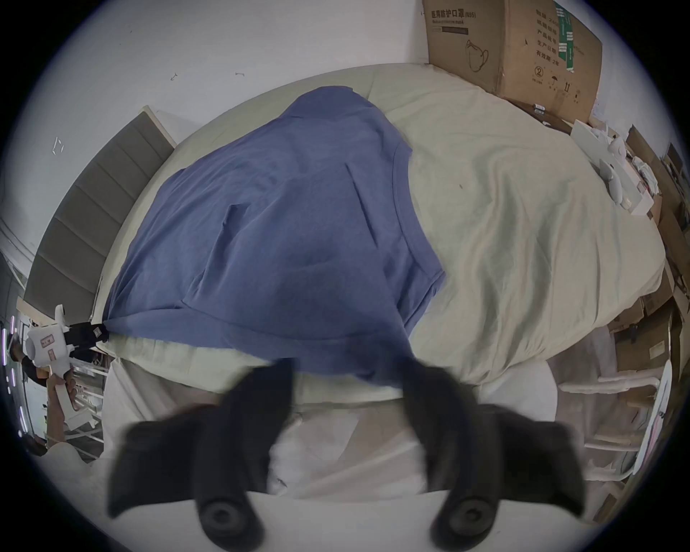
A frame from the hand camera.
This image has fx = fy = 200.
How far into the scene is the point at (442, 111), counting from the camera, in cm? Depth: 28.0 cm.
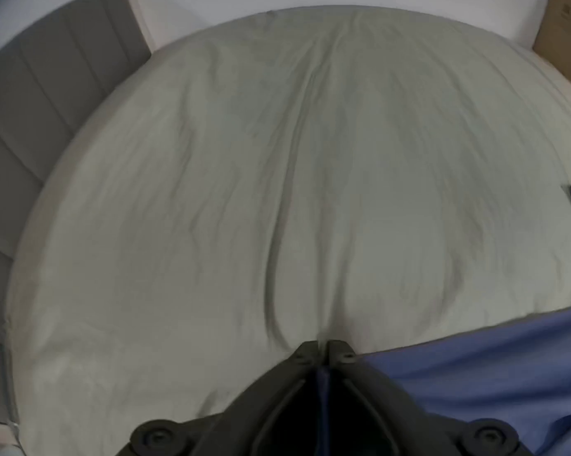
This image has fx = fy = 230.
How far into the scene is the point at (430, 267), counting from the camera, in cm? Depth: 10.8 cm.
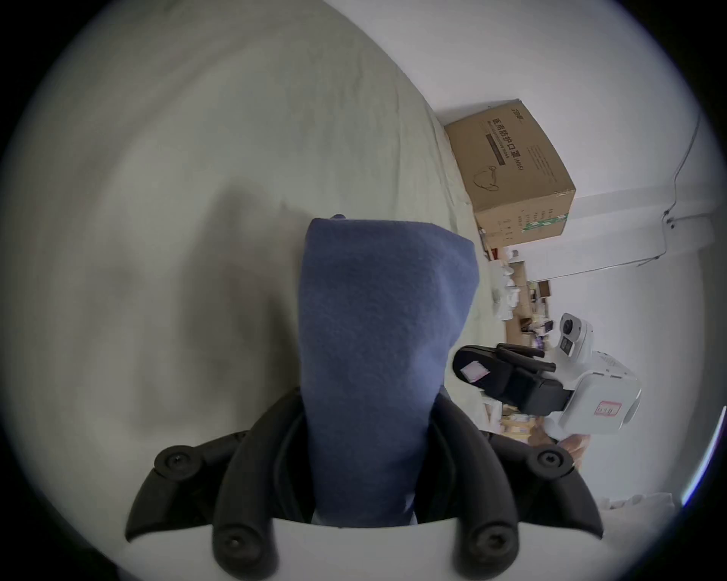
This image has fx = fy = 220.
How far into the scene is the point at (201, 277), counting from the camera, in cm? Depth: 7.8 cm.
